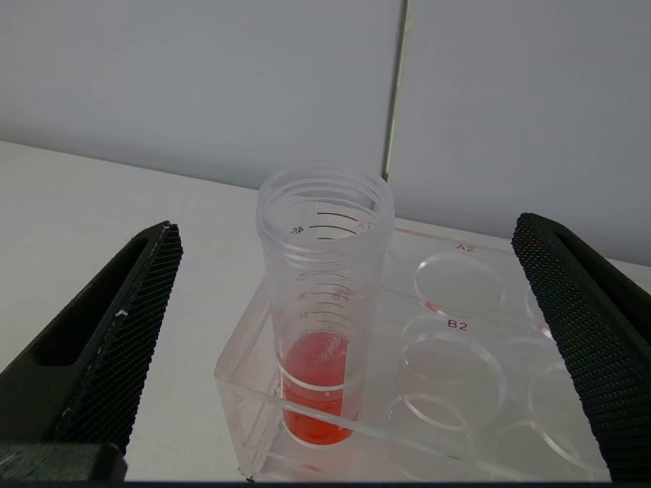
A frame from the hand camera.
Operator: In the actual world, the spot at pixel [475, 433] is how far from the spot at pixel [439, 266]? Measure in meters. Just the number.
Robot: 0.094
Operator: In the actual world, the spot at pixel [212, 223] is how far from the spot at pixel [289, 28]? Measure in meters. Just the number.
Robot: 0.123
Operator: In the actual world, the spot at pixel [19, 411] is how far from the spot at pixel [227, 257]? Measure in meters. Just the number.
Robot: 0.194
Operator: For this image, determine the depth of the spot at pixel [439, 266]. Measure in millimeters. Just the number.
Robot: 244
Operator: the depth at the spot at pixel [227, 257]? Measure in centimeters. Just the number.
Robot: 25.8
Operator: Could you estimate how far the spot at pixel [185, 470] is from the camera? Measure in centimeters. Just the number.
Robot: 16.9
